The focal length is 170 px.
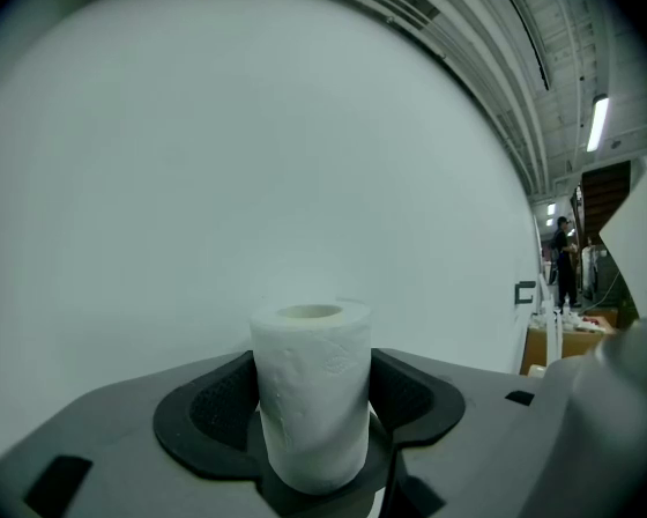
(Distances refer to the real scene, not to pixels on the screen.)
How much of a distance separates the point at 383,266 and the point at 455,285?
4.84 inches

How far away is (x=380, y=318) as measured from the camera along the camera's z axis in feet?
0.470

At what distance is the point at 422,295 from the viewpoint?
0.165m

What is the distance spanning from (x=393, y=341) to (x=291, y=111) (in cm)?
22.4

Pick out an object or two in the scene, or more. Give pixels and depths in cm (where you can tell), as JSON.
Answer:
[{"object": "toilet paper roll", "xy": [313, 394], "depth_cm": 5.7}, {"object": "ceiling strip light", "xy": [599, 123]}]

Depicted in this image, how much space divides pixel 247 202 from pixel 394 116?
0.687 ft

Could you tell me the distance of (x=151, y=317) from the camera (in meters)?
0.075

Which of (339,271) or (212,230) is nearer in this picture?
(212,230)

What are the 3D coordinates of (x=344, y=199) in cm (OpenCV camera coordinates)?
(1.8, -4.8, 13.8)

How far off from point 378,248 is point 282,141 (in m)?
0.116

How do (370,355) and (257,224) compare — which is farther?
(257,224)

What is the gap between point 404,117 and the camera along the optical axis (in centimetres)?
18.6

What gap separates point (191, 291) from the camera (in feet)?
0.286

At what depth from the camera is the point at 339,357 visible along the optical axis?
62mm

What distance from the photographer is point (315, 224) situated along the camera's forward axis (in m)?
0.124

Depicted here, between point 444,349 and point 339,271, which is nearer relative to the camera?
point 339,271

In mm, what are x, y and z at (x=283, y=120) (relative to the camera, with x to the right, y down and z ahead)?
(-30, -115, 122)

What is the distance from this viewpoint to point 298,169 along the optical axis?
12.3 cm
